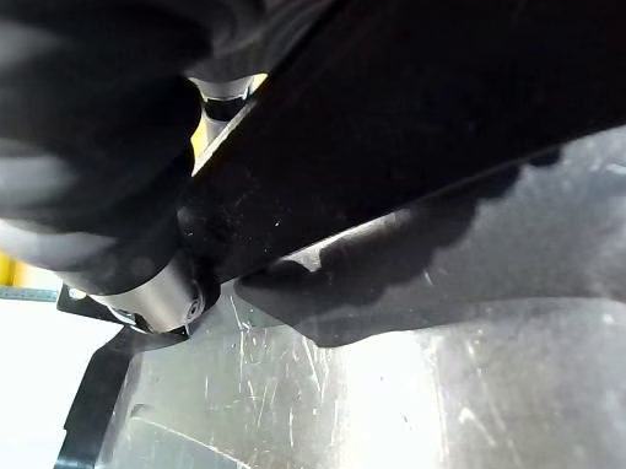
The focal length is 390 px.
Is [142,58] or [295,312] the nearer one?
[142,58]

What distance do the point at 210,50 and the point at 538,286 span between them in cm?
7.9

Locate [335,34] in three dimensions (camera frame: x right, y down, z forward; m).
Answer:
(0.004, -0.035, 0.071)

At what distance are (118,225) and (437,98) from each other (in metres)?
0.067

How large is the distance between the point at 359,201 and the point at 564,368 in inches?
2.14

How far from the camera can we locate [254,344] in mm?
138

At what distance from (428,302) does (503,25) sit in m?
0.062

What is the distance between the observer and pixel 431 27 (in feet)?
0.225

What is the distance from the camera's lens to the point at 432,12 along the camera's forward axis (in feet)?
0.219

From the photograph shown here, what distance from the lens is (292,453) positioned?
0.115 m

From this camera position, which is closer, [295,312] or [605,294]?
[605,294]

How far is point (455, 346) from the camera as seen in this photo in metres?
0.095

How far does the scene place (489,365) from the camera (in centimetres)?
8.8

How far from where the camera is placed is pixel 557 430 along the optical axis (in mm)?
76

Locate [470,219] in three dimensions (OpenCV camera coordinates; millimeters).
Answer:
(38, -4, 99)

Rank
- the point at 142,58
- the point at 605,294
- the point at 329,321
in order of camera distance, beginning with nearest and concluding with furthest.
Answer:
the point at 142,58
the point at 605,294
the point at 329,321

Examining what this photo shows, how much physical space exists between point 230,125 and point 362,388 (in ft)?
0.258

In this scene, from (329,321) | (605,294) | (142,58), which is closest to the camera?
(142,58)

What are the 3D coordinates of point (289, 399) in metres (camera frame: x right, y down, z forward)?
(-0.008, 0.053, 0.122)

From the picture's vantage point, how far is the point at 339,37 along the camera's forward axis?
7.1 cm

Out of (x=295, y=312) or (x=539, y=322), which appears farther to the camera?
(x=295, y=312)

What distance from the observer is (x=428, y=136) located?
84 mm

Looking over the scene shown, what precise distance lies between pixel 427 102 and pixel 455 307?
0.049 m
